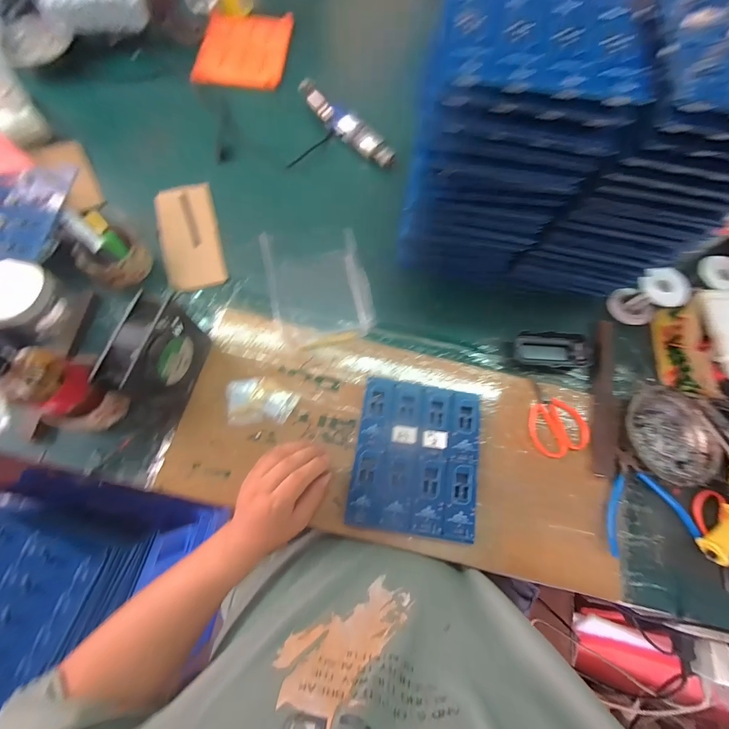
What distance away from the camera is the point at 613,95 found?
26.6cm

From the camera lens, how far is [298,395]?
47.0 cm

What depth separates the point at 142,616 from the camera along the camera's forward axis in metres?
0.330

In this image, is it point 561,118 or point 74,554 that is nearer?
point 561,118

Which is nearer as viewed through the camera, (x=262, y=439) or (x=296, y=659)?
(x=296, y=659)

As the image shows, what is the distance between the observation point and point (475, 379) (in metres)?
0.501

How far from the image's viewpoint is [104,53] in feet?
2.164

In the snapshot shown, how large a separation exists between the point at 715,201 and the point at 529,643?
48.2cm

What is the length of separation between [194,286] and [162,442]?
0.230 meters

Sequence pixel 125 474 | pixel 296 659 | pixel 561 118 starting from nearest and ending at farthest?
pixel 296 659 → pixel 561 118 → pixel 125 474

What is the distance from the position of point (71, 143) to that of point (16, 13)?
0.323 meters

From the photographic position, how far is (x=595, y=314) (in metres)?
0.516

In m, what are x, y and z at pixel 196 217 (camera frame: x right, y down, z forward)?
(-0.273, -0.237, 0.539)

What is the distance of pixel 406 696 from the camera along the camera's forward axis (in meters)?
0.250

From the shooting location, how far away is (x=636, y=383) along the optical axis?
0.504 meters

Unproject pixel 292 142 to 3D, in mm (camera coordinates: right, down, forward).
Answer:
(-138, -418, 630)

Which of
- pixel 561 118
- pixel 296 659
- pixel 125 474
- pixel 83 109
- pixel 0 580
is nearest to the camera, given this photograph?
pixel 296 659

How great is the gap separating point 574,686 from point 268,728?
223 mm

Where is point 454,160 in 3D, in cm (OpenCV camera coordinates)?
(9.0, -20.4, 33.5)

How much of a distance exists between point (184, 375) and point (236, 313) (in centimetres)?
12.3

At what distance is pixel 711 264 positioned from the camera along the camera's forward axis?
50.3cm

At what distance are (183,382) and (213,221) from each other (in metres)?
0.279

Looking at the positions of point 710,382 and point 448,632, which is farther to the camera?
point 710,382
